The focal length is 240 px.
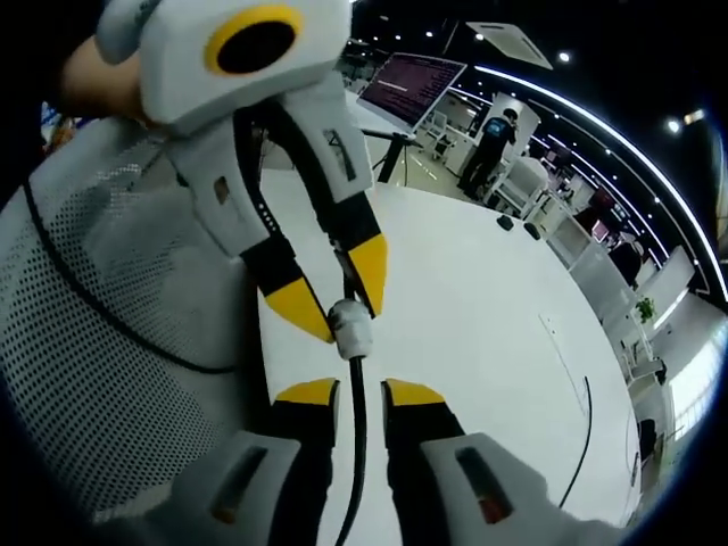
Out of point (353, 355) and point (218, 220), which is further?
point (353, 355)

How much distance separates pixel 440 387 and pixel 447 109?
20.070ft

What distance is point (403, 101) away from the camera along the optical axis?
1.668 feet

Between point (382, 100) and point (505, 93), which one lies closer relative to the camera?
point (382, 100)

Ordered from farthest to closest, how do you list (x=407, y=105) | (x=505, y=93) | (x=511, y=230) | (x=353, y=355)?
(x=505, y=93) → (x=511, y=230) → (x=407, y=105) → (x=353, y=355)

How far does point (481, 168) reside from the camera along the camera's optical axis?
3083 mm

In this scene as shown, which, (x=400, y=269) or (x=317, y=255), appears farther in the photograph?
(x=400, y=269)

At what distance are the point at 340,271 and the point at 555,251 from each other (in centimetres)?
232.8

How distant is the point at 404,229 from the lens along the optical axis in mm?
479

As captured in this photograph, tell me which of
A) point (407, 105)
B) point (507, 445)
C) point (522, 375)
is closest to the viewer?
point (507, 445)

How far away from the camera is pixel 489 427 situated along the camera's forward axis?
0.242 metres

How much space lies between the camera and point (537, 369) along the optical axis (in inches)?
13.40

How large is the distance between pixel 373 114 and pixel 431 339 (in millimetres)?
617

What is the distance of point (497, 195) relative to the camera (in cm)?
240.2

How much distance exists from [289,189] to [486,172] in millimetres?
3574

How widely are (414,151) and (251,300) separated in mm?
4622

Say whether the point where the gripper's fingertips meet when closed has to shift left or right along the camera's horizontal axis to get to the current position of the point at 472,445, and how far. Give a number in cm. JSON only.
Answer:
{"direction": "right", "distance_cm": 2.8}

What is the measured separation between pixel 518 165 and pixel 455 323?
2.628 meters

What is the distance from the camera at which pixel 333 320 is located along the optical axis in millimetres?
124

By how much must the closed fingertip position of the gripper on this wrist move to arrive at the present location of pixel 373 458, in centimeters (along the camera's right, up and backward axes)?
(0.6, -11.9, -6.1)

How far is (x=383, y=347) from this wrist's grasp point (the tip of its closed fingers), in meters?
0.160

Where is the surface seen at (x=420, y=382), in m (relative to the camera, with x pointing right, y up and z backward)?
(0.068, -0.129, -0.263)

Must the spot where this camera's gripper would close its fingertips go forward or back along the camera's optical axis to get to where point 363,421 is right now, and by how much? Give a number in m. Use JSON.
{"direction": "back", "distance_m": 0.021}

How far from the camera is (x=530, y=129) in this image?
12.581 ft

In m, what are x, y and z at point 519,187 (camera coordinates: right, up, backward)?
(1.766, 1.009, -2.184)

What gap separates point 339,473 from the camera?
6.57 inches

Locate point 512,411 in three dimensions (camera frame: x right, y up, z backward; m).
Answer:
(0.222, -0.203, -0.267)
